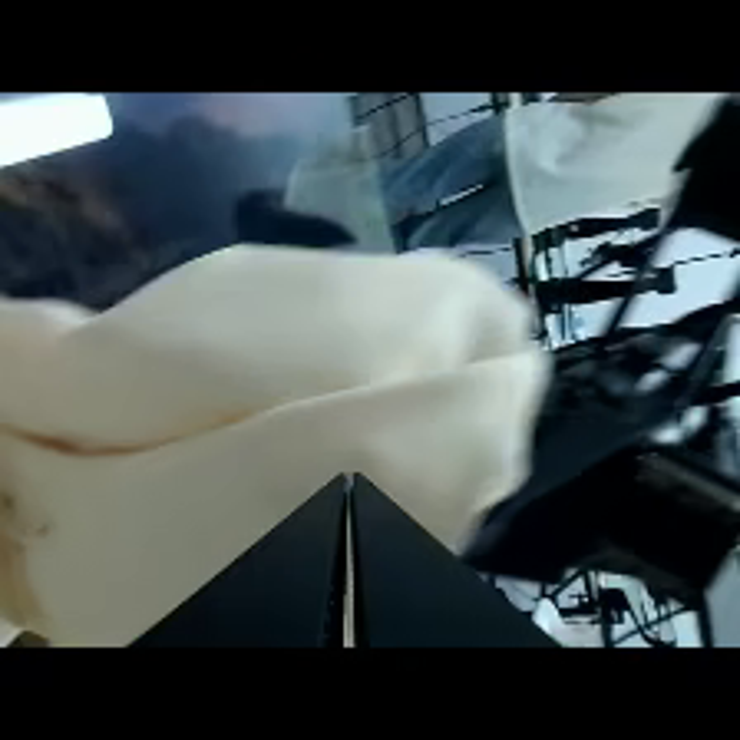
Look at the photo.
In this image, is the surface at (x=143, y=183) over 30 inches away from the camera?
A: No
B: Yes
A: No

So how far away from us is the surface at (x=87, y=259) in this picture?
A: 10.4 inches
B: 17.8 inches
B: 17.8 inches

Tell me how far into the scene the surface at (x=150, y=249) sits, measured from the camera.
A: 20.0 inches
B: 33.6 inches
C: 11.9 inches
A: 20.0 inches

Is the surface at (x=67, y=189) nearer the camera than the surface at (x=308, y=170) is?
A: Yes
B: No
A: Yes

